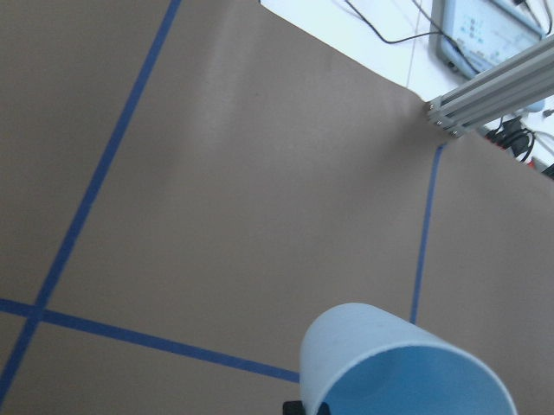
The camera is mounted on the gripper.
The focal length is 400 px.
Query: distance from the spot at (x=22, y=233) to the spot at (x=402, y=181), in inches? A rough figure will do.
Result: 17
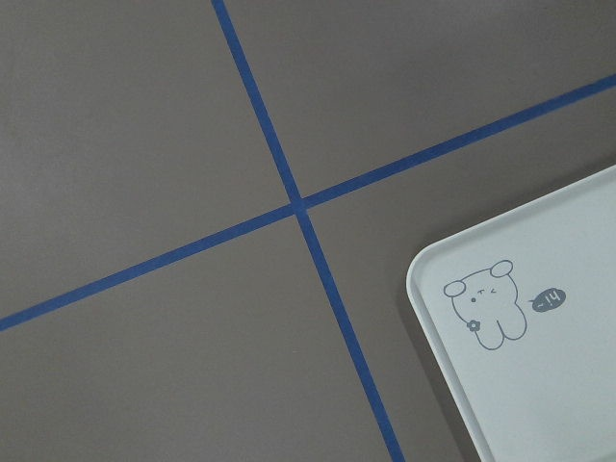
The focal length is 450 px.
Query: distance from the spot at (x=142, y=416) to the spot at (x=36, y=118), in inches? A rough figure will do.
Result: 11
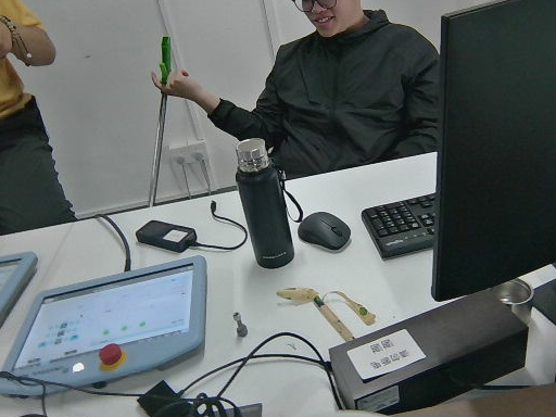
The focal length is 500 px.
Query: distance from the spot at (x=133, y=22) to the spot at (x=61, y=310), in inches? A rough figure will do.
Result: 65
